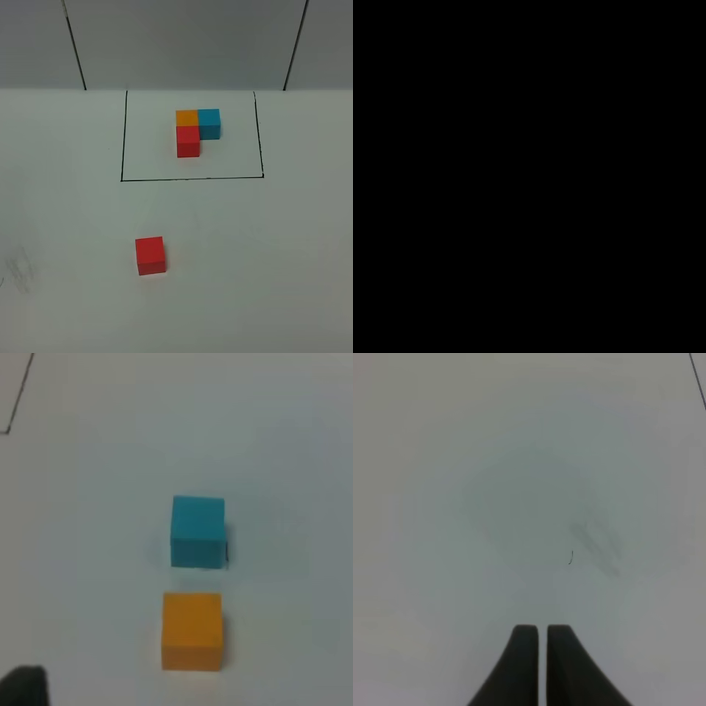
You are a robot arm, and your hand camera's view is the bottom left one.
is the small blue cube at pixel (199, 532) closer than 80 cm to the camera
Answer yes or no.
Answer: Yes
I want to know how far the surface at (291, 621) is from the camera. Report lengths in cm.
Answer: Around 41.2 cm
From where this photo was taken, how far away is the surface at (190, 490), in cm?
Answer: Around 49.4 cm
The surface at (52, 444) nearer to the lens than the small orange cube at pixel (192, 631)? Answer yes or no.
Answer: No
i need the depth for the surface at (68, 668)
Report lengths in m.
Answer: Around 0.390 m
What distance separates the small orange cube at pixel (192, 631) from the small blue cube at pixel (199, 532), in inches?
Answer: Around 3.3 in
